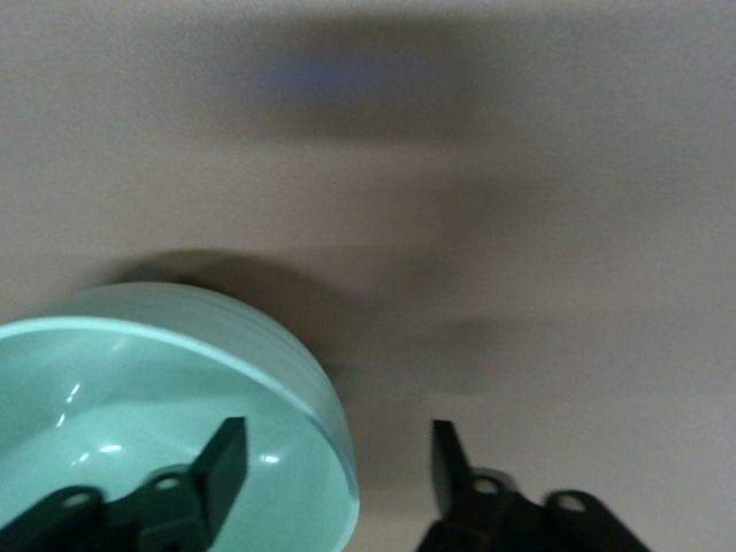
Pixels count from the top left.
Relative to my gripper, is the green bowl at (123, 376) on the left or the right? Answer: Left
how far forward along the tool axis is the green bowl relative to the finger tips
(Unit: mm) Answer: Roughly 13 millimetres
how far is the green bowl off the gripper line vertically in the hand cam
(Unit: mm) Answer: Up 20 millimetres
